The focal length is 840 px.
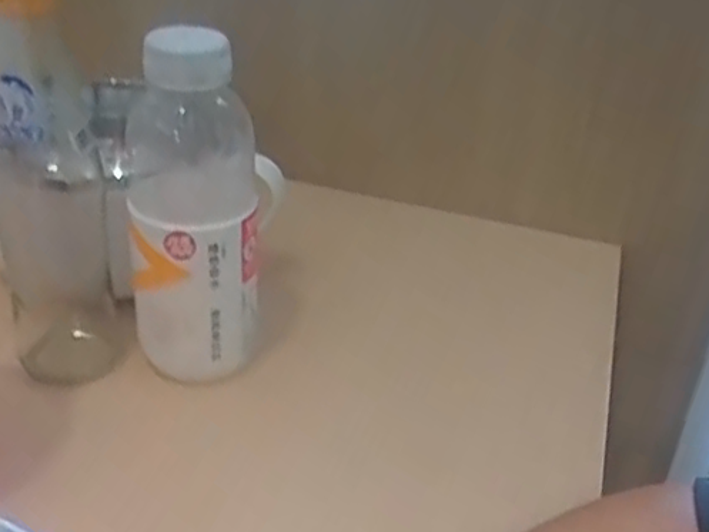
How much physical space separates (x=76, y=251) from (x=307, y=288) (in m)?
0.154

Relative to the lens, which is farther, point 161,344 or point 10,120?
point 161,344

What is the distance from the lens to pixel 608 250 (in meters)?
0.622

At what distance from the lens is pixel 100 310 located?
478mm

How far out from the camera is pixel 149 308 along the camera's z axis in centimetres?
45.0

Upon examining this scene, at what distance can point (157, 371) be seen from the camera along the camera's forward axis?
474 mm

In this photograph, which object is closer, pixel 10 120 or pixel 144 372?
pixel 10 120

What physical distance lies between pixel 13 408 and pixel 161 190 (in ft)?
0.450

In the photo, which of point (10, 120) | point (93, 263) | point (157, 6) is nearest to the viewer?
point (10, 120)

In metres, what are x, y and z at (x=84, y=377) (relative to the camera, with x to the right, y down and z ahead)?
(-0.151, 0.062, 0.475)

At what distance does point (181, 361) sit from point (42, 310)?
0.087 m

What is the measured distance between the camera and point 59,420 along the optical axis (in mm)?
443

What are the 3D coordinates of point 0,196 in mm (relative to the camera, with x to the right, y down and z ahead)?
(-191, -38, 460)

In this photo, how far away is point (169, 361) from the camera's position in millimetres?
461

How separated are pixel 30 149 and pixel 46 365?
0.458ft

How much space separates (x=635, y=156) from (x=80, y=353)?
1.251 ft

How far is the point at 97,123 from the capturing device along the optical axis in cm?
53.6

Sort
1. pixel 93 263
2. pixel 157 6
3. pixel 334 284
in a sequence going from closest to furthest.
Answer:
pixel 93 263 < pixel 334 284 < pixel 157 6

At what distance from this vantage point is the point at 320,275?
566 millimetres

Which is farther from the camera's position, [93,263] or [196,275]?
[93,263]

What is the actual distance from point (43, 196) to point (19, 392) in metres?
0.106

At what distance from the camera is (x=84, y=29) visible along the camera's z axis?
0.683 meters

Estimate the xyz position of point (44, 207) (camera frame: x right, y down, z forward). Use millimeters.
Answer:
(-168, -32, 463)
